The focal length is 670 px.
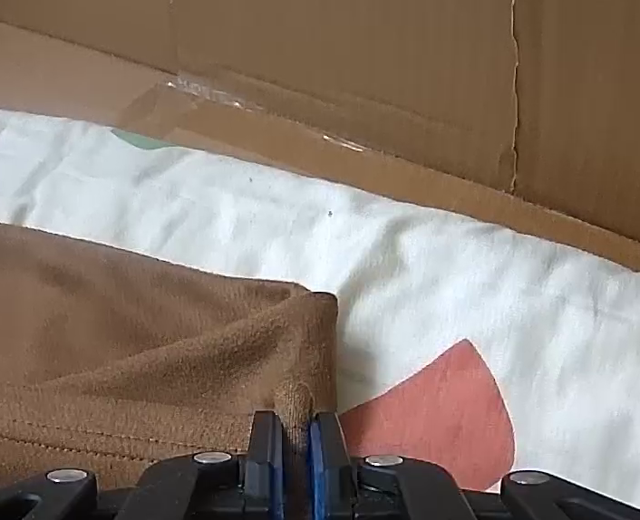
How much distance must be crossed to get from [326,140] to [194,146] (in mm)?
71

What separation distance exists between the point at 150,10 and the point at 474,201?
0.232 m

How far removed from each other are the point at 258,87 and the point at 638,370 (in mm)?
250

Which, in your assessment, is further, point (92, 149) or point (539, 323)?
point (92, 149)

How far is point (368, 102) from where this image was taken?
0.321 metres

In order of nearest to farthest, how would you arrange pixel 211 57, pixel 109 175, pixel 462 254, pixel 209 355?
pixel 209 355 < pixel 462 254 < pixel 109 175 < pixel 211 57

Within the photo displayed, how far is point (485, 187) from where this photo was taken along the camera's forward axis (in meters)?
0.306

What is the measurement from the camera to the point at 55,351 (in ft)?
0.724

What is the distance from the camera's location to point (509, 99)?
0.265m

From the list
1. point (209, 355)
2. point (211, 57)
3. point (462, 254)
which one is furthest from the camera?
point (211, 57)

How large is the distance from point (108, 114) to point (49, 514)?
1.131 ft

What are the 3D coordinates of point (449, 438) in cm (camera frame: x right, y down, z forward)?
(4.0, 5.5, 20.0)

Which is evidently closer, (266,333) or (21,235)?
(266,333)

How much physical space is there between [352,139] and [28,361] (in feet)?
0.644

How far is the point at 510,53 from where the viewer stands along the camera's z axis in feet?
0.818

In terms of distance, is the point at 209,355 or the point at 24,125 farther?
the point at 24,125

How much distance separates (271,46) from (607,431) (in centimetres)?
25.1

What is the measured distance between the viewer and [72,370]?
0.215m

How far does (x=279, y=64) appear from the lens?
345 mm

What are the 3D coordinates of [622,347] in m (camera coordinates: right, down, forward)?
(0.102, 0.029, 0.210)

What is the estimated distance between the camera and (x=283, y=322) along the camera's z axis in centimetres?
21.3

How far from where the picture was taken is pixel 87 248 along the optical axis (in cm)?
25.2

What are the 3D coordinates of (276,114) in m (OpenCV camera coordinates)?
(-0.024, -0.080, 0.365)
